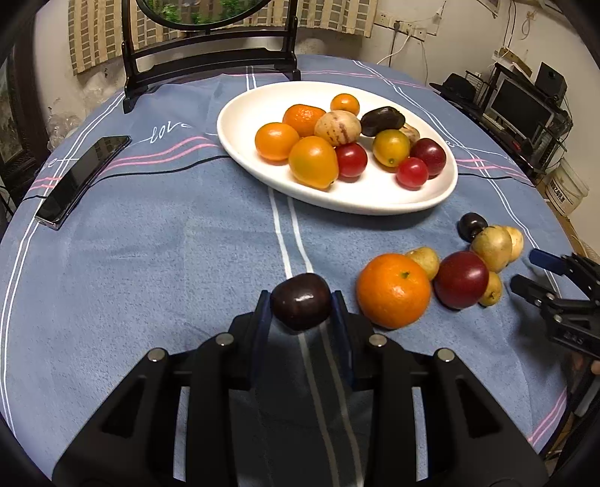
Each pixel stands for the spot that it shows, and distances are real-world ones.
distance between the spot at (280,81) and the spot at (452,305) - 453 millimeters
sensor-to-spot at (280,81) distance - 376 millimeters
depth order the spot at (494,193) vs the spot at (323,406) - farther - The spot at (494,193)
